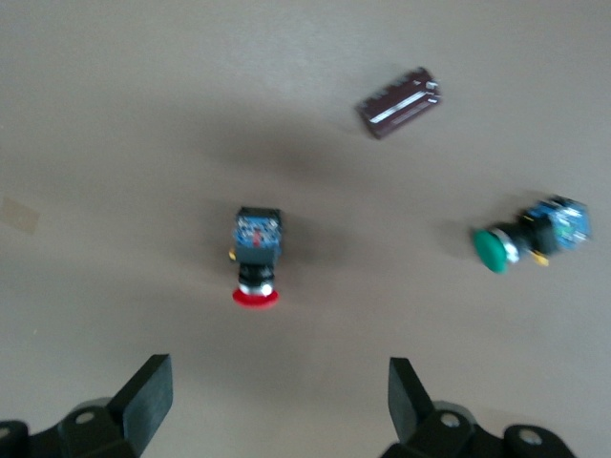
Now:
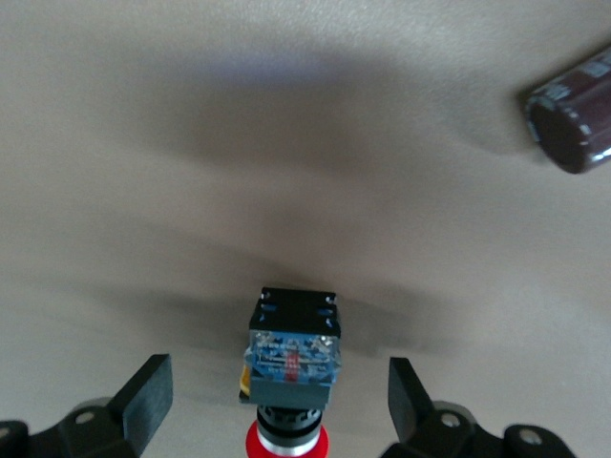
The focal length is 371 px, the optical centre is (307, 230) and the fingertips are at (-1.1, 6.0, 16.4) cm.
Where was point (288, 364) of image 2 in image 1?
[254, 237]
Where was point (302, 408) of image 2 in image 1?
[261, 264]
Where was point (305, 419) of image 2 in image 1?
[264, 271]
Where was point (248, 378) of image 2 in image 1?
[234, 249]
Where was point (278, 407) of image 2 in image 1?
[250, 264]
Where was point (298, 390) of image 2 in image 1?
[260, 252]
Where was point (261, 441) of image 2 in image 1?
[241, 289]
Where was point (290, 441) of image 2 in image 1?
[256, 284]
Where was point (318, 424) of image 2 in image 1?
[272, 278]
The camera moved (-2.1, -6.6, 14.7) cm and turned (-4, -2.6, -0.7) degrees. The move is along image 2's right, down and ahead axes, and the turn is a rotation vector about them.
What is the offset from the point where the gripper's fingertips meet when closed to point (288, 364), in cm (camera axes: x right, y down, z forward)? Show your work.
Match in image 1: (254, 237)
Lens distortion: small
With the camera's turn undone = (254, 237) rotated by (4, 2.6, 0.7) degrees = (271, 211)
Shift in y = 211 − 364 = -153 px
Pixels from centre = 211 − 230 = -19 px
Depth = (focal length × move down − pixels from centre × move ahead) ÷ shift = (371 × (-6.6) − (-19) × 14.7) ÷ (-153) = (-2448.6 − (-279.3)) ÷ (-153) = -2169.3 ÷ (-153) = 14.2 cm
Right of the camera = (x − centre x) × depth ÷ focal length = (288 − 307) × 14.2 ÷ 371 = -0.7 cm
Down from the camera = (y − centre y) × depth ÷ focal length = (364 − 230) × 14.2 ÷ 371 = 5.1 cm
Offset = (right, down, depth) − fingertips = (-0.7, 5.1, 14.2) − (-1.1, 6.0, 16.4) = (0.4, -0.9, -2.2) cm
Would closing now pinch that exact spot? maybe
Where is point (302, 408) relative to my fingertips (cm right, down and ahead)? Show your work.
Match in image 1: (261, 264)
Lens distortion: small
With the camera's turn undone = (261, 264) rotated by (4, 2.6, 0.7) degrees = (278, 237)
Shift in y = 237 − 408 = -171 px
Pixels from centre = 237 − 230 = 7 px
Depth = (focal length × move down − pixels from centre × move ahead) ÷ shift = (371 × (-6.6) − 7 × 14.7) ÷ (-171) = (-2448.6 − 102.9) ÷ (-171) = -2551.5 ÷ (-171) = 14.9 cm
Right of the camera = (x − centre x) × depth ÷ focal length = (302 − 307) × 14.9 ÷ 371 = -0.2 cm
Down from the camera = (y − centre y) × depth ÷ focal length = (408 − 230) × 14.9 ÷ 371 = 7.1 cm
Offset = (right, down, depth) − fingertips = (-0.2, 7.1, 14.9) − (-1.1, 6.0, 16.4) = (0.9, 1.1, -1.5) cm
Would closing now pinch that exact spot? maybe
